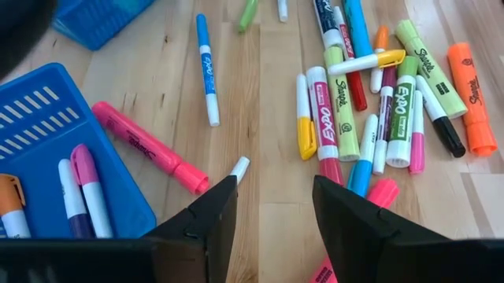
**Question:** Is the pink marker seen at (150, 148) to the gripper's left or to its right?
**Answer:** Left

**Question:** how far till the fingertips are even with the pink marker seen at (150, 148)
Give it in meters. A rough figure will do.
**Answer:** 0.10 meters

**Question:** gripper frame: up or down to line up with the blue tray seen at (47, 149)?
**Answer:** Down

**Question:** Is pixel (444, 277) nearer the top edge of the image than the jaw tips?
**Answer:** No

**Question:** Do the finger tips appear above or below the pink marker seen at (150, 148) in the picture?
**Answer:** Below

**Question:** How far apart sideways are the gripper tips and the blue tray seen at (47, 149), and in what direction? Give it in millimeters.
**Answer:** 189 millimeters to the left

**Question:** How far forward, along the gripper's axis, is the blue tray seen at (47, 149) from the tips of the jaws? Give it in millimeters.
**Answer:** 106 millimeters

